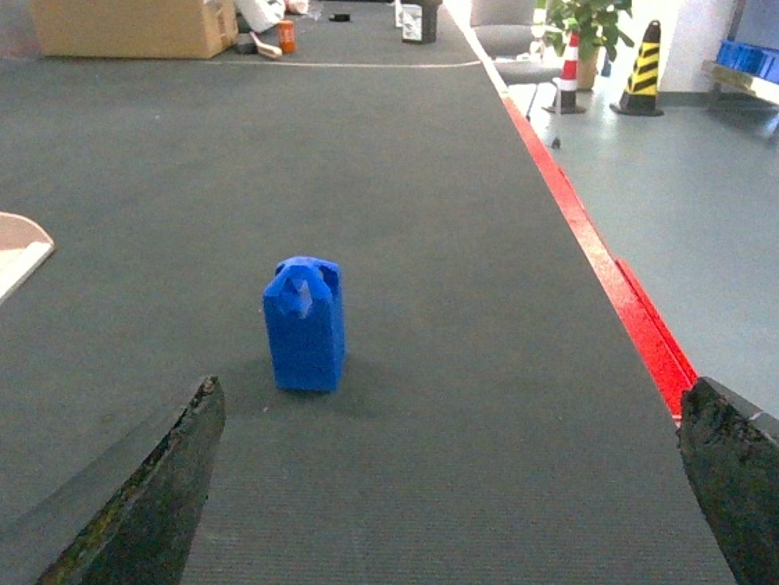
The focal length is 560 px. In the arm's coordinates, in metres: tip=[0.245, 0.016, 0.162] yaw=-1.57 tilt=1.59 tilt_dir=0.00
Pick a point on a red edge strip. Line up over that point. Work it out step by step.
Red edge strip: at (669, 367)
Spot straight below the gripper: below the picture
Offset right in the picture ≈ 0.196 m
Offset up in the picture ≈ 0.261 m
Picture right, in the arm's axes = (cos(yaw), sin(yaw)) = (cos(-1.57), sin(-1.57)) = (0.001, -1.000)
Picture up, in the arm's axes = (-sin(yaw), cos(yaw)) = (1.000, 0.001)
Move = offset right × picture right + offset up × picture up = 0.196 × (0.001, -1.000) + 0.261 × (1.000, 0.001) = (0.261, -0.196) m
New position = tip + move = (0.245, 0.016) + (0.261, -0.196) = (0.506, -0.180) m
Distance to move = √(0.261² + (-0.196)²) = 0.326 m
Lined up before the move (within 0.02 m)? 0.326 ≥ 0.02, so no
